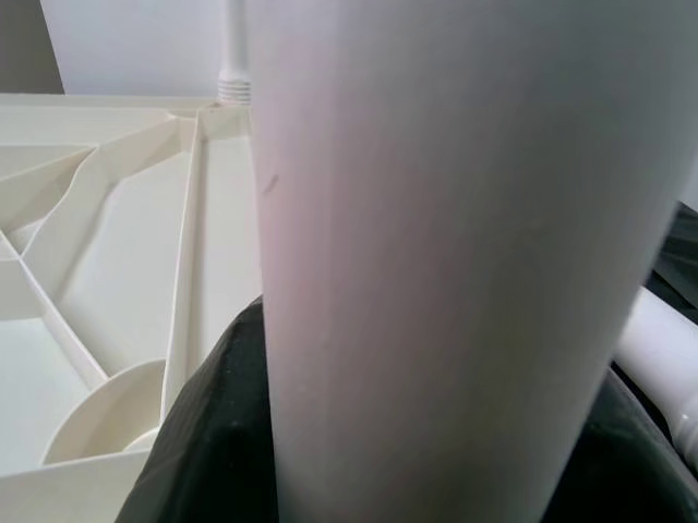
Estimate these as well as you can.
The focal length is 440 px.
[INFO] distance from camera to the spot at pixel [586, 314]: 5.4 centimetres.
[INFO] real distance the spot at pixel [426, 217] to the spot at pixel [82, 405]: 12.6 centimetres.
[INFO] lens-to-spot at pixel [82, 405] distance: 12.7 centimetres.
[INFO] 3D dist the spot at pixel [539, 243] to the spot at pixel [586, 314]: 1.3 centimetres.
[INFO] nearest to cam (the spot at pixel [614, 253]|the spot at pixel [53, 163]): The spot at pixel [614, 253].
[INFO] lens-to-spot at pixel [426, 217] distance: 4.8 centimetres.
[INFO] depth to the spot at pixel [668, 325]: 17.2 centimetres.
[INFO] 3D distance between the spot at pixel [53, 163] and the spot at pixel [614, 253]: 33.8 centimetres.
